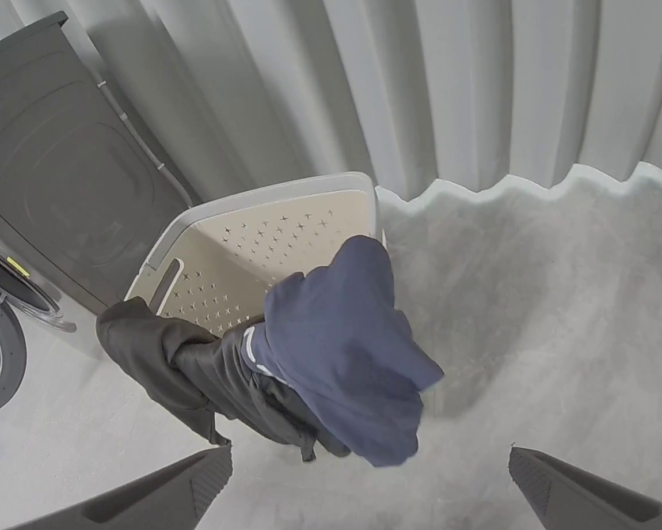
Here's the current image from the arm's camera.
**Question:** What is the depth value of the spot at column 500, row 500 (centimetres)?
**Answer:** Around 33.6 cm.

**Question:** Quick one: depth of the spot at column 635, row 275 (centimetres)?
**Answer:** Around 46.9 cm.

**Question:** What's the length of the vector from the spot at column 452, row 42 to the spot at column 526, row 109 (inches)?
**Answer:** Around 9.8 in.

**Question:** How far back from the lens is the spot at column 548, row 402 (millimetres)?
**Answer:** Around 403 mm.

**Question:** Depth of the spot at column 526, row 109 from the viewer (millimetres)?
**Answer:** Around 606 mm.

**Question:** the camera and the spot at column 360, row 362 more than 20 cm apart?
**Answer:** Yes.

